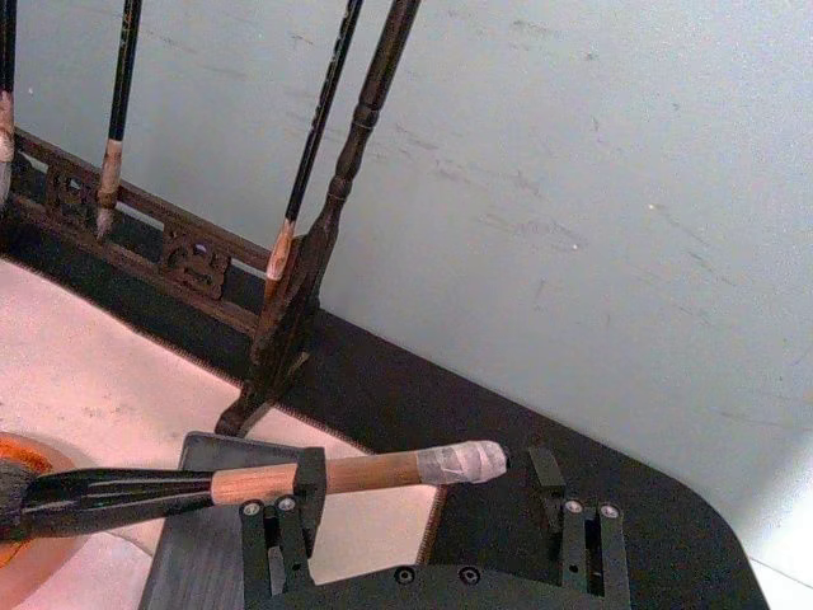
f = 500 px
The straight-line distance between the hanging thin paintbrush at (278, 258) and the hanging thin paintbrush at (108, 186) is 12.0 cm.
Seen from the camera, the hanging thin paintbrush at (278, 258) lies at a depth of 28.9 cm.
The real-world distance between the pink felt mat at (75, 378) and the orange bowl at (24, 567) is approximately 13.3 cm.
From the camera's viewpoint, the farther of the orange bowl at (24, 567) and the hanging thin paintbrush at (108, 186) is the hanging thin paintbrush.
